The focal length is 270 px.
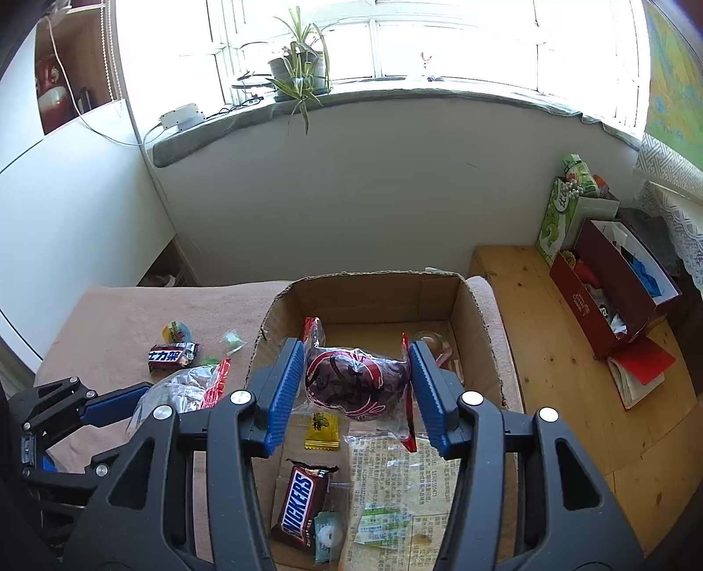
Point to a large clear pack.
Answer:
(396, 496)

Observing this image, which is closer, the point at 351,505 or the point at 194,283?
the point at 351,505

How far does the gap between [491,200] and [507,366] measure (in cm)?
56.1

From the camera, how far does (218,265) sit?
86.2cm

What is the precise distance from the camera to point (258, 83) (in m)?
0.844

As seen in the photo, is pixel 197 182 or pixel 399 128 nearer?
pixel 399 128

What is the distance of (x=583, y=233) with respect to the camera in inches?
19.79

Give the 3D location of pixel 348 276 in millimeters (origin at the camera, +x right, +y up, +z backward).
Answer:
(-4, 1, -242)

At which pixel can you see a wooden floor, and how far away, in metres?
(563, 374), 0.413 metres

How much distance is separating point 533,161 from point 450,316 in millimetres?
575

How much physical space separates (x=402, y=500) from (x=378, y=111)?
25.21 inches

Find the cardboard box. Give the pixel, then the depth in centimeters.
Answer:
(378, 299), 25.7 centimeters

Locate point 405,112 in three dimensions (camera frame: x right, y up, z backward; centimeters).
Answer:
(11.7, 36.6, -51.3)

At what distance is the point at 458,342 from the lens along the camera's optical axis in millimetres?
234

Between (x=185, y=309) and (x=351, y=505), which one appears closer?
(x=351, y=505)

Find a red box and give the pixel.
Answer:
(615, 299)

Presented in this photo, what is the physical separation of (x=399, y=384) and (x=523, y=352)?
1.693ft

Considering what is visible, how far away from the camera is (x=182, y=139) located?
1.840 feet

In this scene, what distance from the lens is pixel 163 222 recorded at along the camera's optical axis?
72.9 centimetres

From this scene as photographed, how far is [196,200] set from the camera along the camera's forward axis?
2.254 ft

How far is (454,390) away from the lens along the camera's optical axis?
0.082m

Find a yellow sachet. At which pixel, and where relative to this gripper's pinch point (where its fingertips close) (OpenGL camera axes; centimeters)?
(323, 433), offset (-2.4, -8.8, -6.0)
